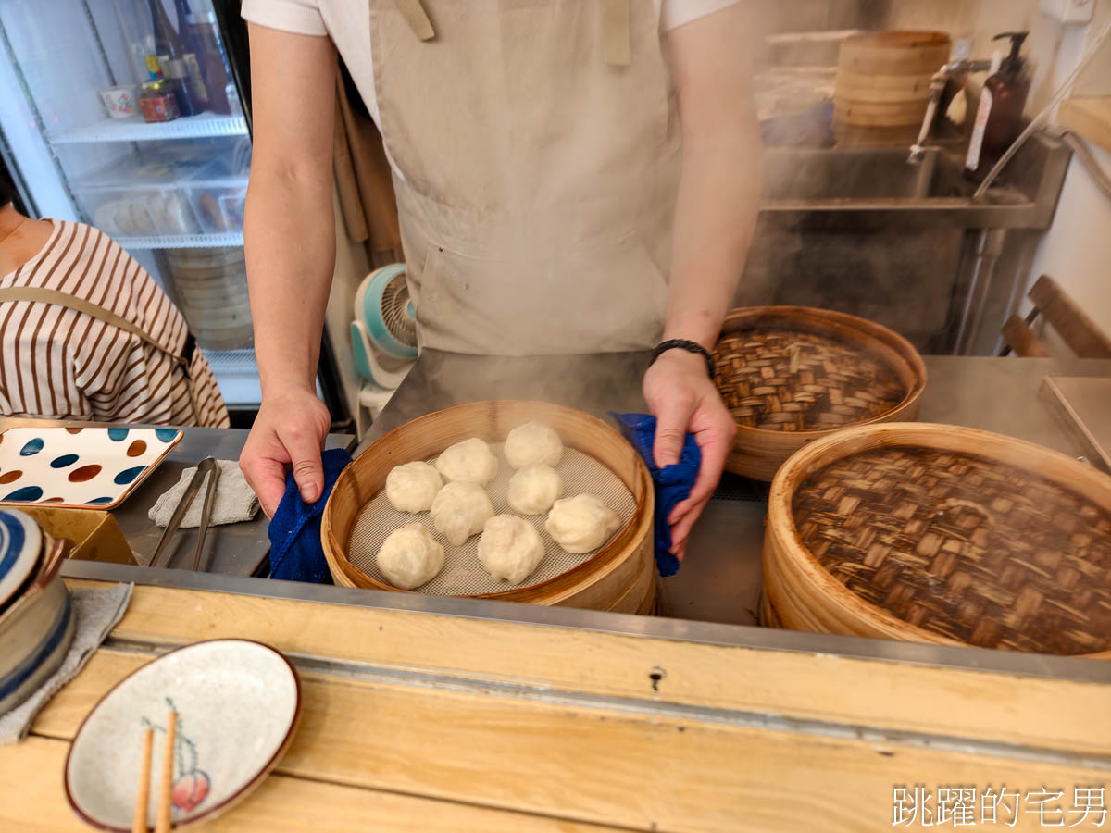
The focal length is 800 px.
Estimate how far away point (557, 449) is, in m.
0.746
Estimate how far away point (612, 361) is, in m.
0.983
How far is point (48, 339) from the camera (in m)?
1.156
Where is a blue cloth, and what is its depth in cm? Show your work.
Position in the image: (662, 479)
Endpoints: (648, 415), (678, 571)
Apparent size = sqrt((678 - 648)^2 + (571 - 415)^2) = 159 px
Actual size ≈ 12.8 cm
Distance from the camera = focal length * actual size / apparent size = 800 * 12.8 / 159 = 64.4 cm
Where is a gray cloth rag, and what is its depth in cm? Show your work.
Position in the image: (222, 505)
Endpoints: (146, 513), (254, 491)
Apparent size = sqrt((254 - 146)^2 + (513 - 491)^2) = 110 px
Actual size ≈ 10.6 cm
Distance from the camera = focal length * actual size / apparent size = 800 * 10.6 / 110 = 77.1 cm
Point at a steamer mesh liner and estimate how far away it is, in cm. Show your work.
Position in the image: (467, 554)
Endpoints: (349, 561), (631, 496)
Apparent size = sqrt((631 - 349)^2 + (561 - 496)^2) = 289 px
Actual size ≈ 25.1 cm
Distance from the camera = focal length * actual size / apparent size = 800 * 25.1 / 289 = 69.5 cm
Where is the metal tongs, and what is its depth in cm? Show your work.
Position in the image: (184, 505)
Endpoints: (165, 565), (215, 459)
Apparent size = sqrt((215 - 165)^2 + (565 - 459)^2) = 117 px
Actual size ≈ 11.4 cm
Distance from the camera = focal length * actual size / apparent size = 800 * 11.4 / 117 = 77.9 cm
